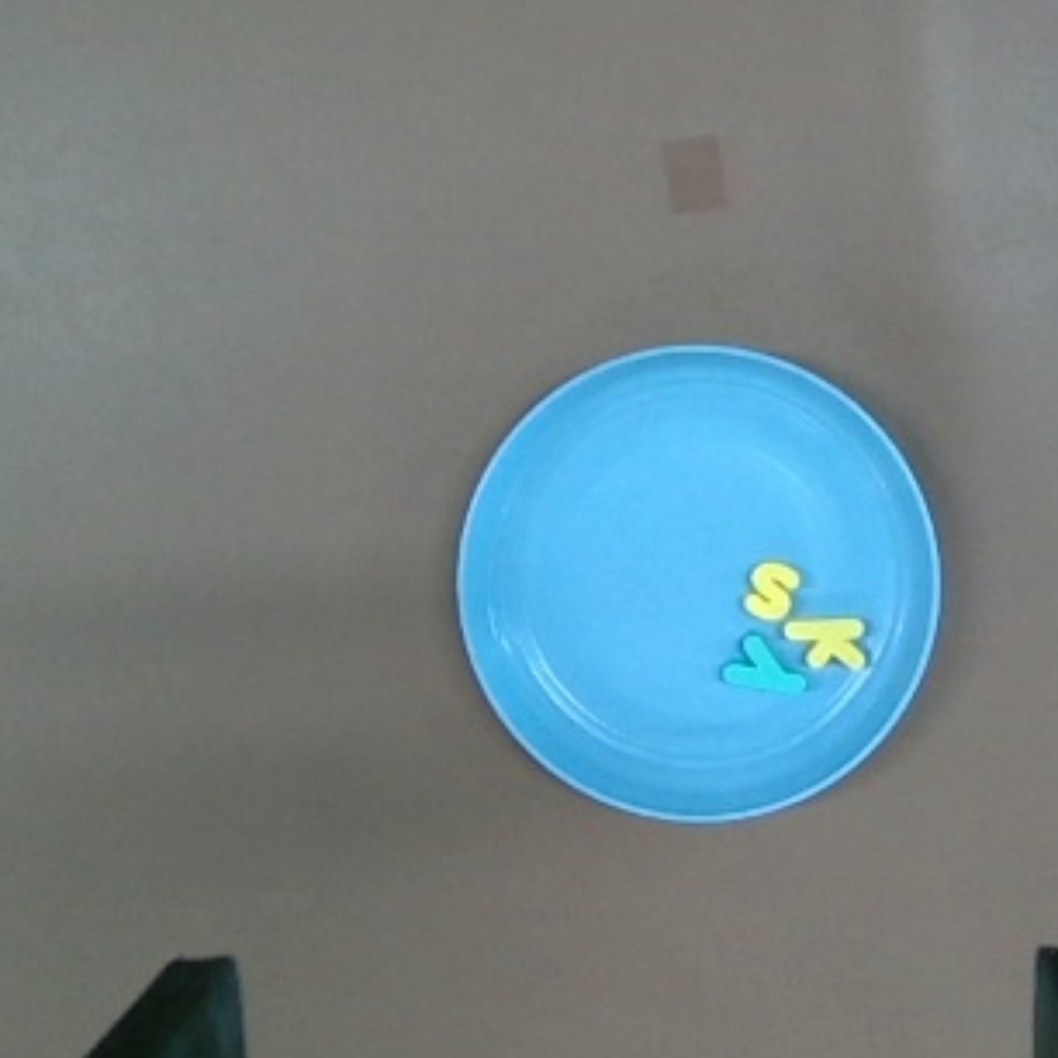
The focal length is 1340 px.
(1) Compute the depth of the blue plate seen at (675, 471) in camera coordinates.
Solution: Its depth is about 56.2 cm.
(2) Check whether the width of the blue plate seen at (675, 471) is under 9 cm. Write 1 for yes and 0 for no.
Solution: 0
